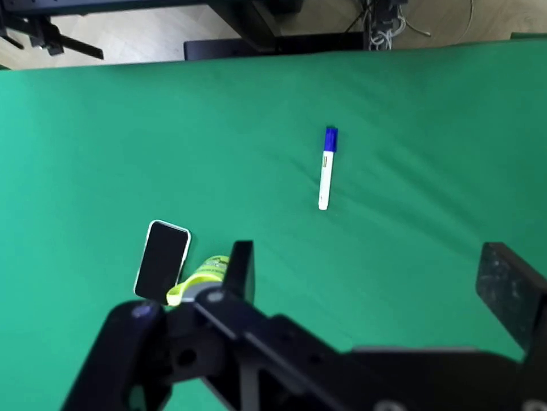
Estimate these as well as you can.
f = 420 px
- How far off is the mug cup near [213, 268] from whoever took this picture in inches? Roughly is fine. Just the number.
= 27
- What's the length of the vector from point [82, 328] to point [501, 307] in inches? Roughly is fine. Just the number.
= 32
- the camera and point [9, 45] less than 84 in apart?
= Yes.
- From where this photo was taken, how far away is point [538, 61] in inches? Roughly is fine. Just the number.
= 24
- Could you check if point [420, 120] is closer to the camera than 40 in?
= Yes.
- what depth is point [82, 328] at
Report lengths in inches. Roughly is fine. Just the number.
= 32
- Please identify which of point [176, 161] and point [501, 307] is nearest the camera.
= point [501, 307]
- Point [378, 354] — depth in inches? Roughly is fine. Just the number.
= 4
